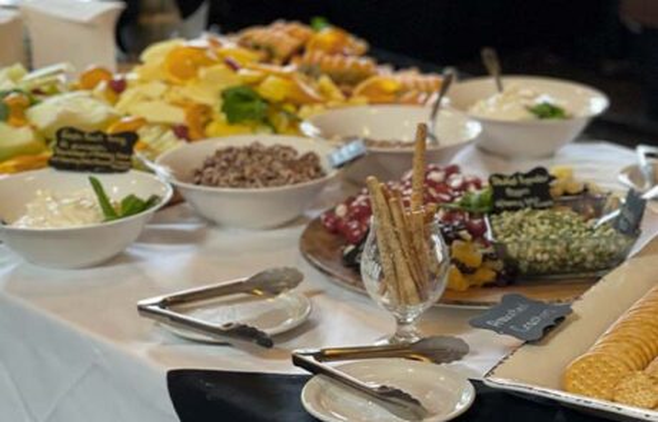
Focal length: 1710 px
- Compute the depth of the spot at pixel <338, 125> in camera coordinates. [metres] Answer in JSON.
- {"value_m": 2.46}
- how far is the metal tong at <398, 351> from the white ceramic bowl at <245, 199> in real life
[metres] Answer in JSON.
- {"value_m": 0.42}
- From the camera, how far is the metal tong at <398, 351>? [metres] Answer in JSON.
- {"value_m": 1.75}
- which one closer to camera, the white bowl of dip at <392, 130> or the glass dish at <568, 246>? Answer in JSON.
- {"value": "glass dish"}
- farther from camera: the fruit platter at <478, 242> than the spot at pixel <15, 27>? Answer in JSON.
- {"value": false}
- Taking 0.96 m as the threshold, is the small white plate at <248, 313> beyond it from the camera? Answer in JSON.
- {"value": true}
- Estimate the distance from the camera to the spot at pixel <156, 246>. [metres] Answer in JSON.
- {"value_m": 2.10}
